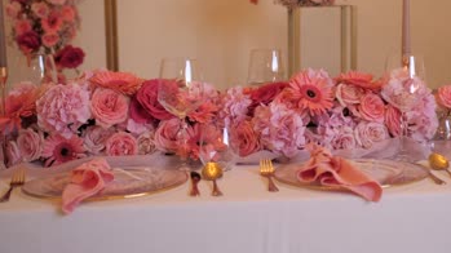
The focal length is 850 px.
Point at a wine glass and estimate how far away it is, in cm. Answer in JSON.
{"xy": [180, 94], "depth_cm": 168.2}
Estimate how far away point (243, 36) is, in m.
3.85
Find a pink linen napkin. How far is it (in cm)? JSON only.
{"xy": [337, 174], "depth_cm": 155.9}
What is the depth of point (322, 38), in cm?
345.4
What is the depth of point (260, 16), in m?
3.85
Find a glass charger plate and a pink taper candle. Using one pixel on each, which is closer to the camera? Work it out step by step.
Glass charger plate: pixel (113, 189), depth ≈ 154.3 cm
Pink taper candle: pixel (406, 3), depth ≈ 187.7 cm
Comparison: 154.3 < 187.7
Closer to the camera: glass charger plate
